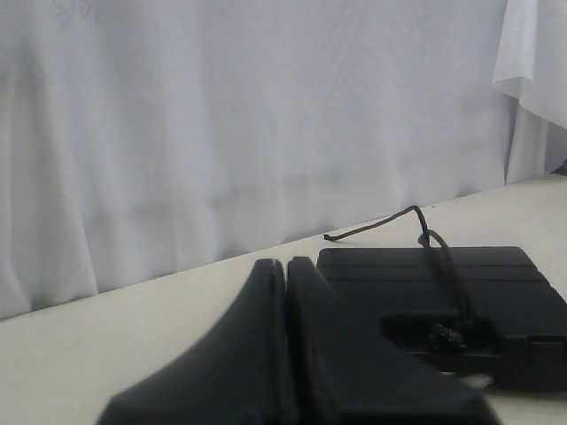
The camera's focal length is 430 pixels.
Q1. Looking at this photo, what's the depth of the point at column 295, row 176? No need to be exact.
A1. around 31 inches

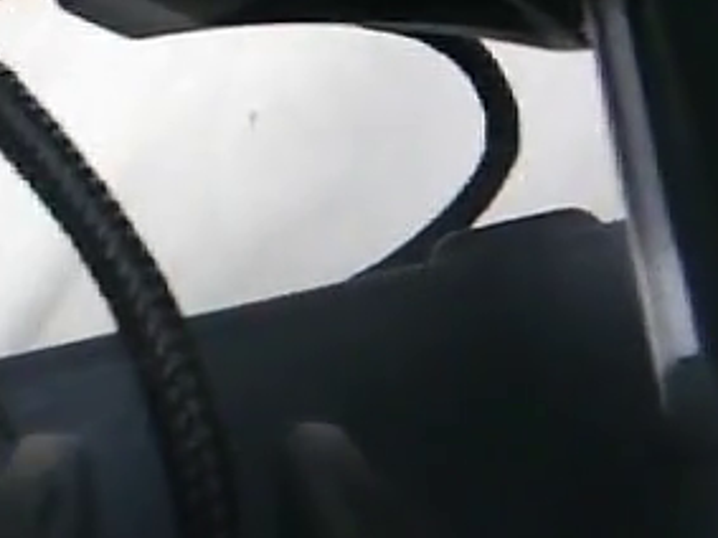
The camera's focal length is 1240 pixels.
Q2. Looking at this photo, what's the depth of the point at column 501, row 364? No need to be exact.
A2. around 8 inches

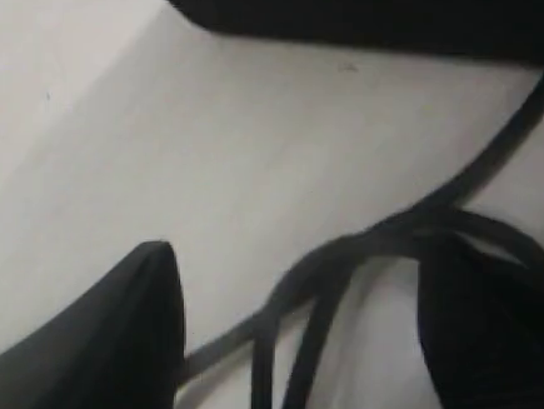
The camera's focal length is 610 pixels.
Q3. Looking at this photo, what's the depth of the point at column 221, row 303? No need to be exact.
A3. around 9 inches

